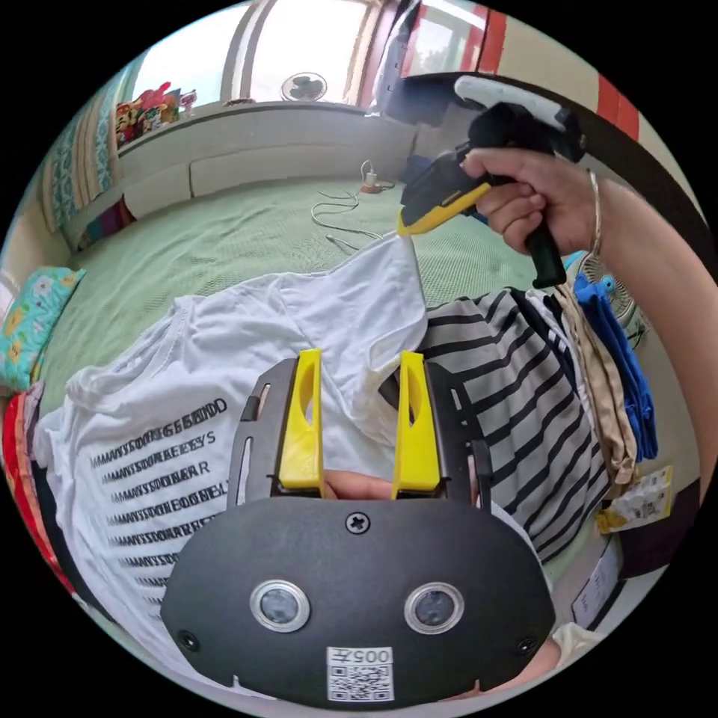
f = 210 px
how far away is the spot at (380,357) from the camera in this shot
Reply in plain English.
Maybe 17.3 cm.

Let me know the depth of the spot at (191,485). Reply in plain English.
Roughly 14.6 cm from the viewpoint.

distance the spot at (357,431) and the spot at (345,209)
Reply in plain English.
It's about 67.5 cm.

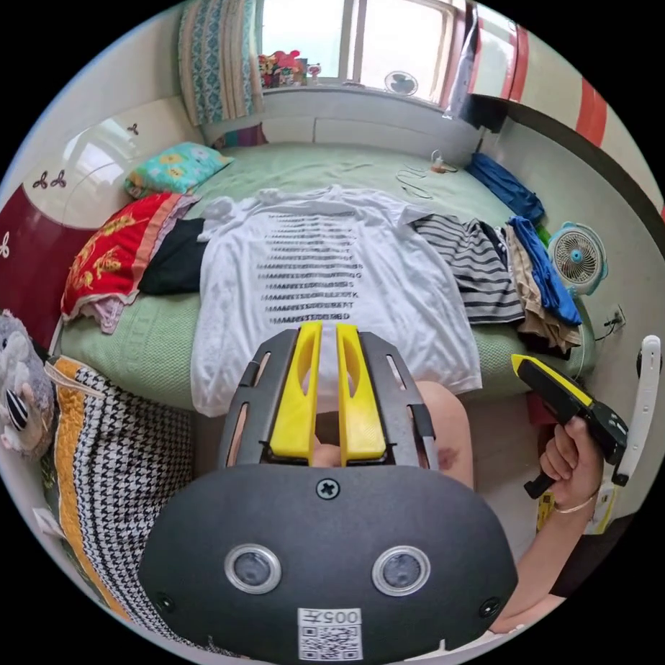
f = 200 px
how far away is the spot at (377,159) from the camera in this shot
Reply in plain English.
Maybe 95.0 cm.

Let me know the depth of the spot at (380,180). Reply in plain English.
Roughly 76.8 cm from the viewpoint.

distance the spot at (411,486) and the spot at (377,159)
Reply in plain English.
It's about 144.6 cm.

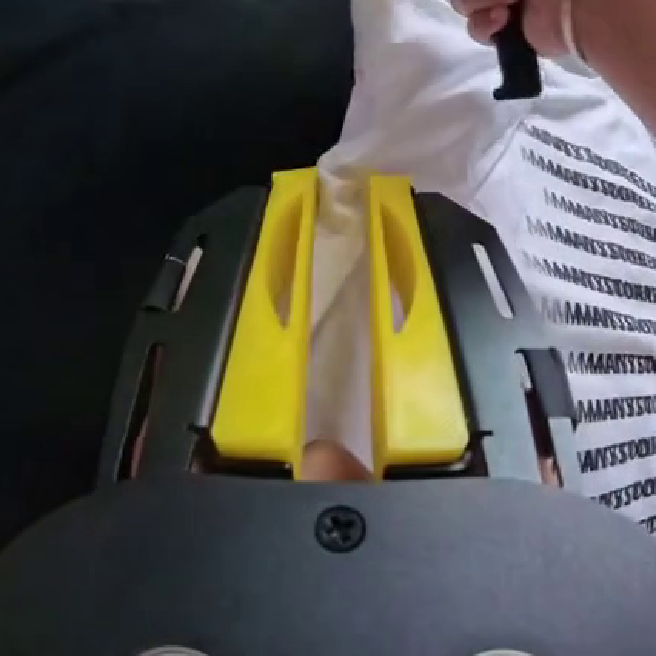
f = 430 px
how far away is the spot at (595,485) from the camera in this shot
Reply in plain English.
Maybe 21.2 cm.

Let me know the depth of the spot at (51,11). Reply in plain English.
Roughly 14.7 cm from the viewpoint.

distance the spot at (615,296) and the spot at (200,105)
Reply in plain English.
It's about 27.3 cm.

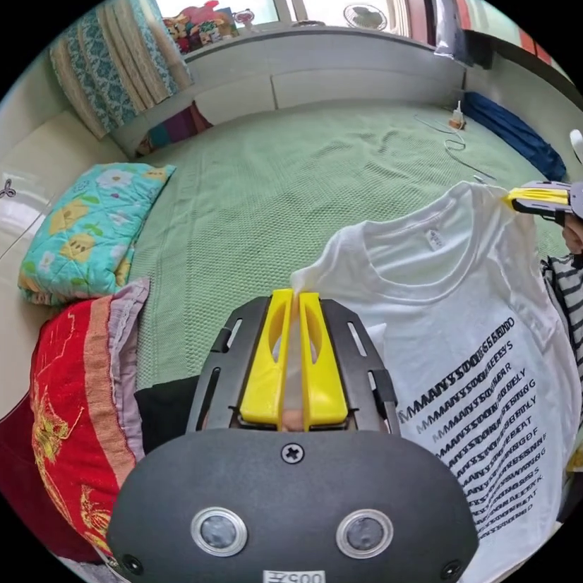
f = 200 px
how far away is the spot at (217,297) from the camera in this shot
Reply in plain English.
Maybe 31.0 cm.

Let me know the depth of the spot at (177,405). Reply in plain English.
Roughly 22.2 cm from the viewpoint.

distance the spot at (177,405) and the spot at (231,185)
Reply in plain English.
It's about 48.4 cm.

